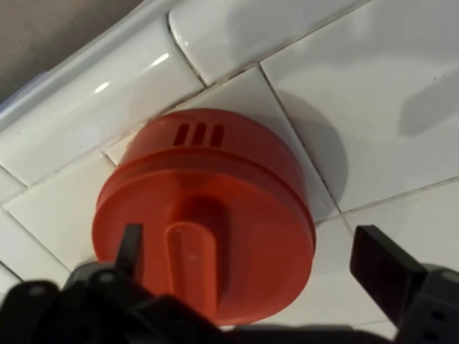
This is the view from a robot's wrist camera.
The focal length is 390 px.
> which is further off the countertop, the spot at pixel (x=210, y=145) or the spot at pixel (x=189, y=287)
spot at pixel (x=189, y=287)
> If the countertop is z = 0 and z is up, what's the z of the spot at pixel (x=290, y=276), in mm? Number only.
60
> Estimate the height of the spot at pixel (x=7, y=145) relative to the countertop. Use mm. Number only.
0
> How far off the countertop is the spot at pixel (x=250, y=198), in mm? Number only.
58
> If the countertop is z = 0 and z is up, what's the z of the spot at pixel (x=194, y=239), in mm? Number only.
75
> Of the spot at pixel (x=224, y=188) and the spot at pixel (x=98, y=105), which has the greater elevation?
spot at pixel (x=224, y=188)
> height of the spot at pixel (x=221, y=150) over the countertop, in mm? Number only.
44
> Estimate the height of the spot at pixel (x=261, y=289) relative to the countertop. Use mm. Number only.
61
